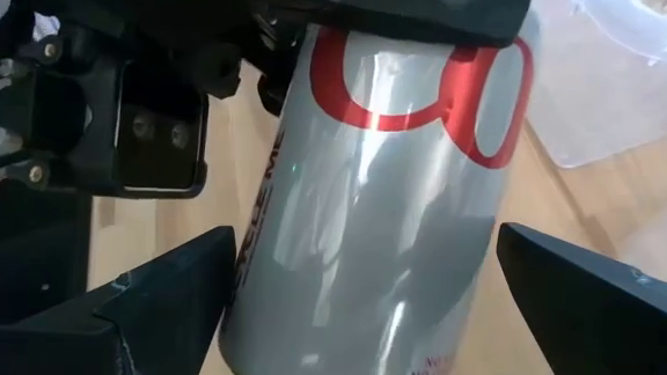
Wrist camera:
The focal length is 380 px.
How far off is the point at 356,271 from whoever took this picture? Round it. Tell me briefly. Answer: About 8 cm.
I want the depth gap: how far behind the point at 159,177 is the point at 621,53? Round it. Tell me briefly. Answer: 15 cm farther.
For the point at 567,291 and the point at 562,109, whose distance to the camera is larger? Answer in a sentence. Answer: It's the point at 562,109.
